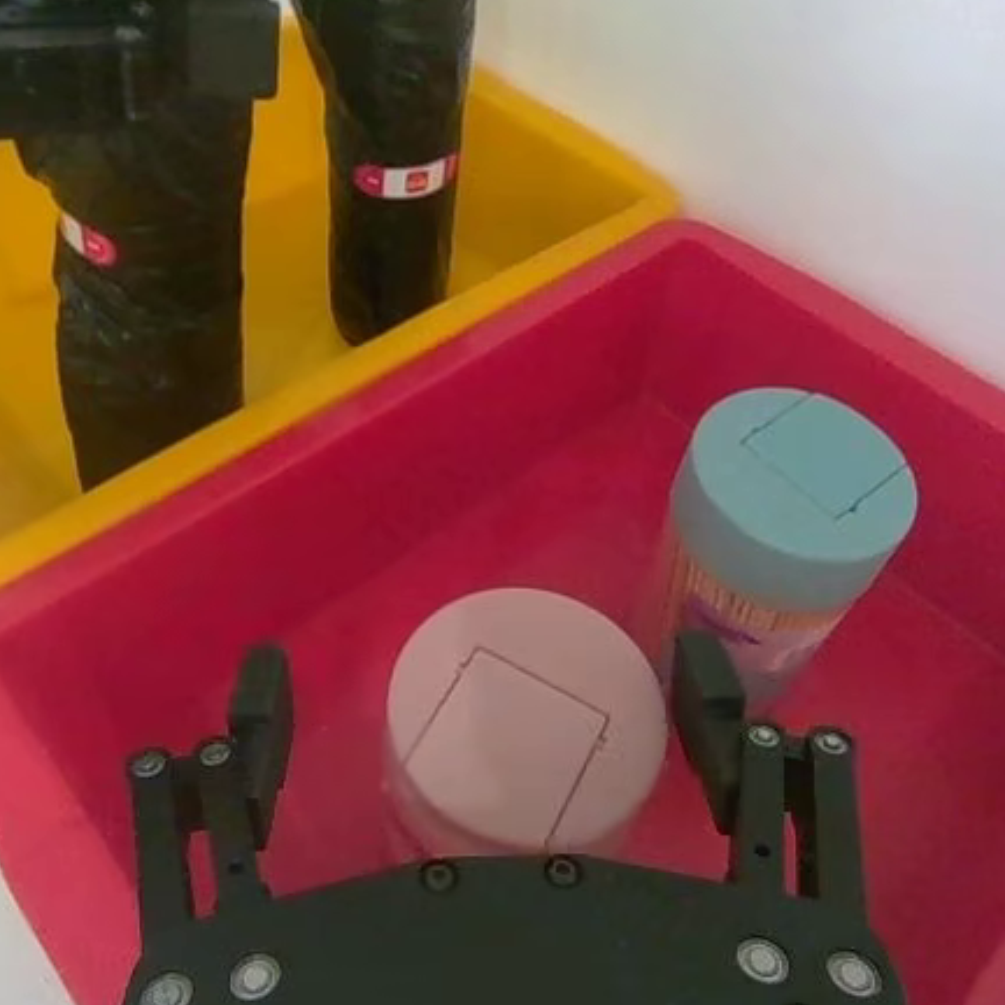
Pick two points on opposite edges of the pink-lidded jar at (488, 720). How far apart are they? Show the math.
Actual size ≈ 4.8 cm
Opposite edges: (387, 720), (666, 720)
Size in the image = 666 - 387 = 279 px
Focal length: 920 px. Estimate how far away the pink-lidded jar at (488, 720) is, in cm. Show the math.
Distance = focal length · actual size / size in the image = 920 · 4.8 / 279 = 15.8 cm
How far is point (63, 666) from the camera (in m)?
0.192
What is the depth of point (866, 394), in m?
0.254
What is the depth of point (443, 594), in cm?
26.4
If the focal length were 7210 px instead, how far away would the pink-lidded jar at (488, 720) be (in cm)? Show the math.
Distance = focal length · actual size / size in the image = 7210 · 4.8 / 279 = 124.0 cm
